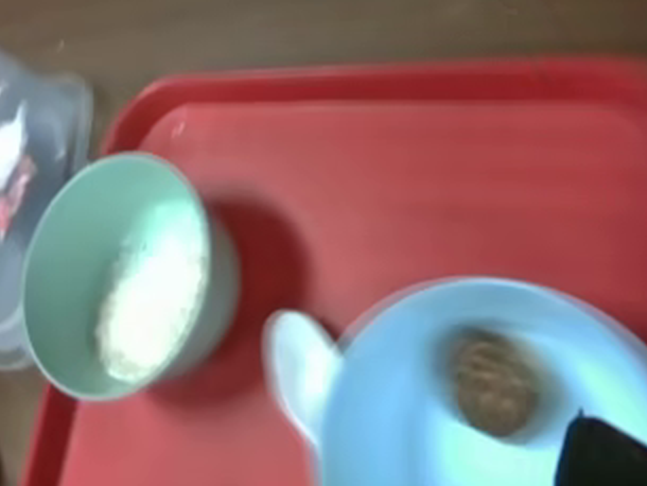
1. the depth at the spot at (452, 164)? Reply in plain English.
309 mm.
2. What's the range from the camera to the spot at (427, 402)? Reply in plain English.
I'd say 287 mm.
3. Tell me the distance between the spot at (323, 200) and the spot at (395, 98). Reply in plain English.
~59 mm
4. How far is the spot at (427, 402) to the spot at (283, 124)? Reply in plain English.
Best guess: 154 mm.
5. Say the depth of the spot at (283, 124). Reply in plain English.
The depth is 353 mm.
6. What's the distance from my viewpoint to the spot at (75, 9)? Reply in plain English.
I'd estimate 453 mm.
